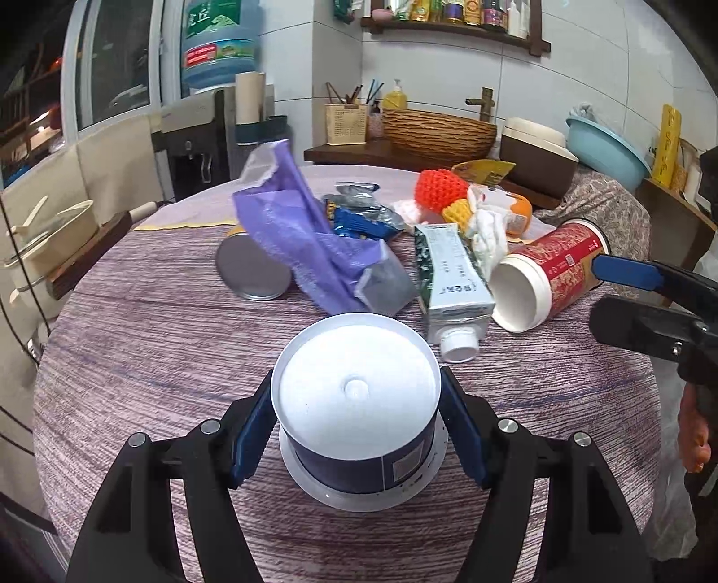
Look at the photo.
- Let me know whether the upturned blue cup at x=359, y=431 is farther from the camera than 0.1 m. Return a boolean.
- False
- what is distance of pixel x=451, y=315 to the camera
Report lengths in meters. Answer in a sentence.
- The camera is 0.173 m from pixel x=451, y=315.
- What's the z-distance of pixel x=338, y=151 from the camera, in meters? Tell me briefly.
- 0.769 m, roughly.
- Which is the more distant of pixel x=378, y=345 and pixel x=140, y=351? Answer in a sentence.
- My answer is pixel x=140, y=351.
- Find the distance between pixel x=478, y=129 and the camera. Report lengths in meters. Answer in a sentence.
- I'd say 0.623 m.
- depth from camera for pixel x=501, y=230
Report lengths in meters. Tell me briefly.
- About 0.197 m from the camera.
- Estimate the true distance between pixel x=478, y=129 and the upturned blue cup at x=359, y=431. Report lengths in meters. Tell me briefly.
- approx 0.830 m
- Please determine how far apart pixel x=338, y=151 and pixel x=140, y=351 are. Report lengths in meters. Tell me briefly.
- roughly 0.791 m
